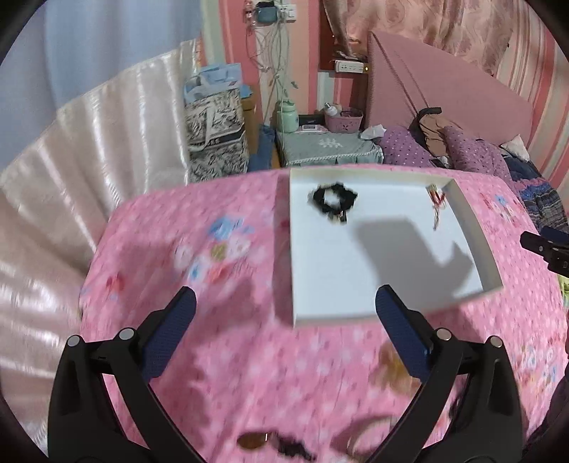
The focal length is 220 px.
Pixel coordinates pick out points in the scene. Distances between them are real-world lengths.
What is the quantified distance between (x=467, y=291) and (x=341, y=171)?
0.28m

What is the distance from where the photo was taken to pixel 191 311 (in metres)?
0.10

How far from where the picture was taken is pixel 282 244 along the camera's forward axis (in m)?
0.29

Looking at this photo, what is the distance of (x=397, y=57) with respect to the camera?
712mm

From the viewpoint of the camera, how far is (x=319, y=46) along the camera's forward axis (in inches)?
29.99

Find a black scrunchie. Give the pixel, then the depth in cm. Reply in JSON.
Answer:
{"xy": [332, 199], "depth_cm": 34.1}

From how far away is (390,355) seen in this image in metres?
0.20

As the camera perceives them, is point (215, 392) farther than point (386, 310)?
Yes

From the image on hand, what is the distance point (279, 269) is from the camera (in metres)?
0.27

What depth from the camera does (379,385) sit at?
7.17 inches

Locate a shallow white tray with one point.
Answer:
(410, 303)

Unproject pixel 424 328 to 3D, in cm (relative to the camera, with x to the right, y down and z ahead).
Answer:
(5.5, 3.9, 6.6)

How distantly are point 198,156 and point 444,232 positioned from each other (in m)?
0.75

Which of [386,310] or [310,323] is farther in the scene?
[310,323]

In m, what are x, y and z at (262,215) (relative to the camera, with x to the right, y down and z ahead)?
(-0.031, -0.018, 0.324)

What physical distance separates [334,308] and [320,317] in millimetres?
20

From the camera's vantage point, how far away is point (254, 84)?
2.966 ft

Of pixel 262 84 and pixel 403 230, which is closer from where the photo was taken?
pixel 403 230

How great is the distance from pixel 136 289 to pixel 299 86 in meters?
1.08
